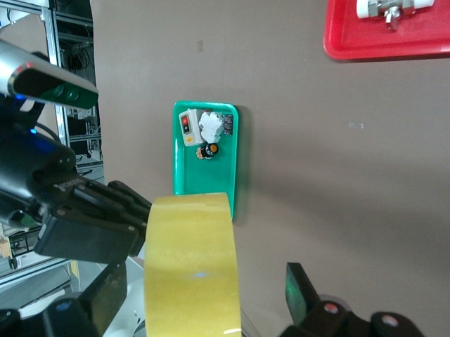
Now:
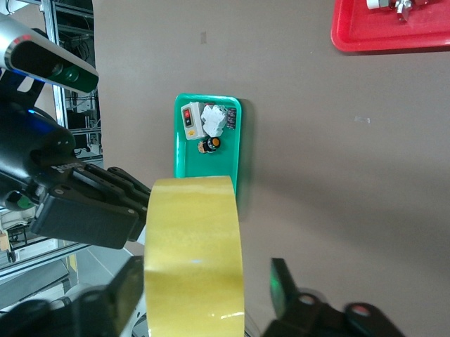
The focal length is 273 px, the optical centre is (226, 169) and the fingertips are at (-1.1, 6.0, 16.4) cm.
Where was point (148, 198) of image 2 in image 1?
[147, 214]
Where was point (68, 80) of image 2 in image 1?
[69, 99]
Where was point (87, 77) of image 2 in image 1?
[87, 95]
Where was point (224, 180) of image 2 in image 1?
[221, 197]
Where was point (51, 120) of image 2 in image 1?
[53, 136]
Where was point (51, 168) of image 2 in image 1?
[53, 186]
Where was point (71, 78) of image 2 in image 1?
[71, 97]
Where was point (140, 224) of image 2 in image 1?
[141, 240]
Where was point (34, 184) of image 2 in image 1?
[37, 204]
